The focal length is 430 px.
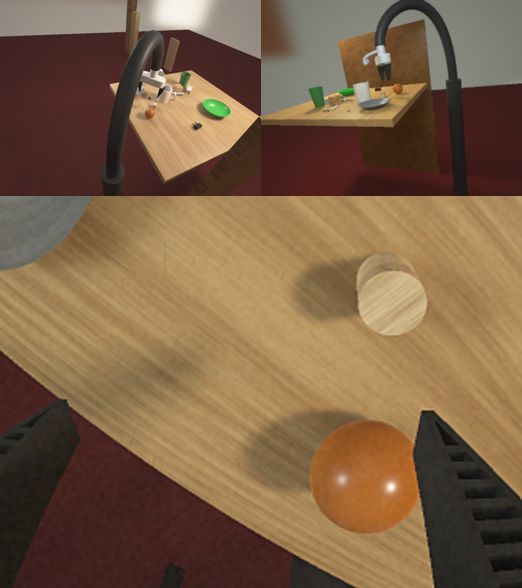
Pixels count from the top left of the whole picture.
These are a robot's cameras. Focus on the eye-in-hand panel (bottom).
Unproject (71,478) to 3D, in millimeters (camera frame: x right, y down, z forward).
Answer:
(-792, 352, 1643)

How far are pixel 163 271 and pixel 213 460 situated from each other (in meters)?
0.12

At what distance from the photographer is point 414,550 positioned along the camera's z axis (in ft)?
0.90

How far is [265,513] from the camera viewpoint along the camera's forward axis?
0.27 meters

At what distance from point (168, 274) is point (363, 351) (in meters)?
0.10

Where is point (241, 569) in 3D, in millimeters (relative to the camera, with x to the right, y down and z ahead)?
(-96, 774, 1775)

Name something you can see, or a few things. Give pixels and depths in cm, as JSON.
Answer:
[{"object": "cylinder", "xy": [390, 294], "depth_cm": 15.4}, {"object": "ball", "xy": [364, 476], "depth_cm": 17.9}]

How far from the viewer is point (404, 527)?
26.3 centimetres

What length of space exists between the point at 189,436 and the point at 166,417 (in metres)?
0.02

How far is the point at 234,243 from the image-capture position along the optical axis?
0.18 m

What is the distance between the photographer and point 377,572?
0.965 feet

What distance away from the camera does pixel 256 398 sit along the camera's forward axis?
226 mm

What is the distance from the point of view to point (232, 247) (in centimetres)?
18.4

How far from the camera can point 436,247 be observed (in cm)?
16.7
